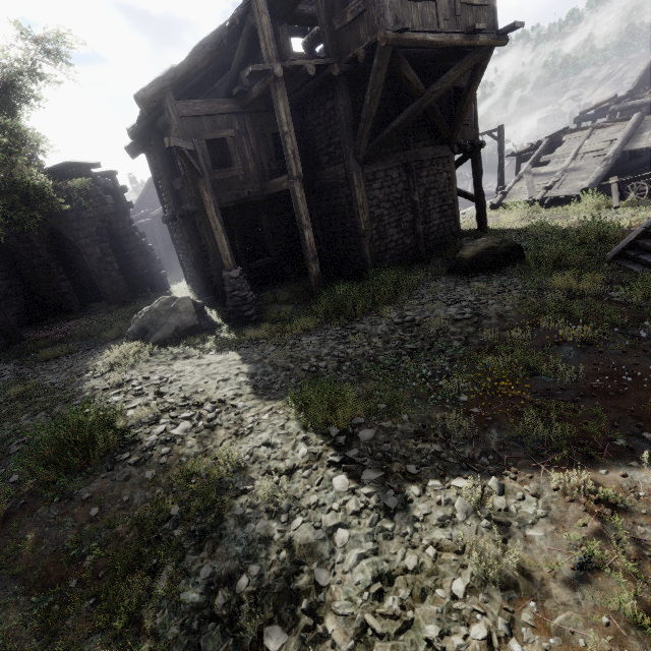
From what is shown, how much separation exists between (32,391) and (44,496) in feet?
13.8

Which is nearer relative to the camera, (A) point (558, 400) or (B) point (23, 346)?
(A) point (558, 400)

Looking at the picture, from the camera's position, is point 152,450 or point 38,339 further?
point 38,339

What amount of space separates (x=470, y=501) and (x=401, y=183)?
37.1ft

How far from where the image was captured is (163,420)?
17.8 ft

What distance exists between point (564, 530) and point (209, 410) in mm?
4895

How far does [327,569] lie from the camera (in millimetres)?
3111

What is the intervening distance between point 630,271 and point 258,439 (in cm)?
950

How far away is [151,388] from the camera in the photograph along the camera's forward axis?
21.7 ft

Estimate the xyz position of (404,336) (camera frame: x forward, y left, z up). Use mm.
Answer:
(7613, -1844, -250)

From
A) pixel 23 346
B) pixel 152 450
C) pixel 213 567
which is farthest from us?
pixel 23 346

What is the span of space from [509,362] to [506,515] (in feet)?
9.29

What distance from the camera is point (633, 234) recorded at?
856 centimetres

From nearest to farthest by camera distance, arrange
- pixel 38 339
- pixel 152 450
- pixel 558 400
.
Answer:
pixel 558 400, pixel 152 450, pixel 38 339

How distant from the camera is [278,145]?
1416cm

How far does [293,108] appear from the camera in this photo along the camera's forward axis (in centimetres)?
1198

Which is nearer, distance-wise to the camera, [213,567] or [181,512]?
[213,567]

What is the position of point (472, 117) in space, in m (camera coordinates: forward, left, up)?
(13.85, -6.25, 8.85)

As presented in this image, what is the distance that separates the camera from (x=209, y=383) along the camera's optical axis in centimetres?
647

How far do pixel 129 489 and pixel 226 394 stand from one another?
7.05ft

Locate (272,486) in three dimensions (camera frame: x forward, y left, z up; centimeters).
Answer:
(413, 68, -205)

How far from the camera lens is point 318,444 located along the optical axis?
15.1ft

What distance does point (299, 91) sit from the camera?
11.2 metres
